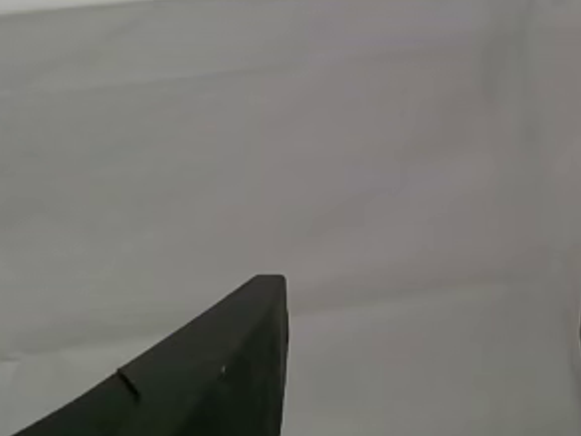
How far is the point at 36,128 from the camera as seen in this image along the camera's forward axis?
47.3cm

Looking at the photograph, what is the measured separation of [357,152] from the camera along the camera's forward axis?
17.97 inches

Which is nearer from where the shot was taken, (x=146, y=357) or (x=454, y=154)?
(x=146, y=357)

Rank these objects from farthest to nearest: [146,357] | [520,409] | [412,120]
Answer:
[412,120] → [520,409] → [146,357]

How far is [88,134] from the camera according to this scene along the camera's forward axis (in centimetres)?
46.9

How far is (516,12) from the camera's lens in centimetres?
49.2

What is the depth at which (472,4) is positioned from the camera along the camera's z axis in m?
0.495

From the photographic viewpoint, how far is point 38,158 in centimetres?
46.4

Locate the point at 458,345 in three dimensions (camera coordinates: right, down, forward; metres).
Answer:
(0.089, 0.067, 0.408)

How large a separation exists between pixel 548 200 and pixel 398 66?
0.123 meters

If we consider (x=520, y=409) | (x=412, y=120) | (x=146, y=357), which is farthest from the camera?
(x=412, y=120)

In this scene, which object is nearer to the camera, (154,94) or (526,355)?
(526,355)

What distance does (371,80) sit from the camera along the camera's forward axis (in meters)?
0.476

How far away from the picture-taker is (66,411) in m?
0.069

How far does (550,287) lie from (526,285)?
0.043 feet

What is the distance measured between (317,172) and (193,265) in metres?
0.088

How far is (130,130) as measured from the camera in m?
0.469

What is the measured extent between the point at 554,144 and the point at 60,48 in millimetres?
308

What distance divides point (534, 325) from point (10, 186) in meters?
0.302

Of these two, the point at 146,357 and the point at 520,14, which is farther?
the point at 520,14

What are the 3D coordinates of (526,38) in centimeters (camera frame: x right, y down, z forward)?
(15.1, -11.5, 48.4)

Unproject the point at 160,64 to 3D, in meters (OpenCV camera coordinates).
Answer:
(-0.079, -0.095, 0.486)

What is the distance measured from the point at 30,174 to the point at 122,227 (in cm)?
6.5
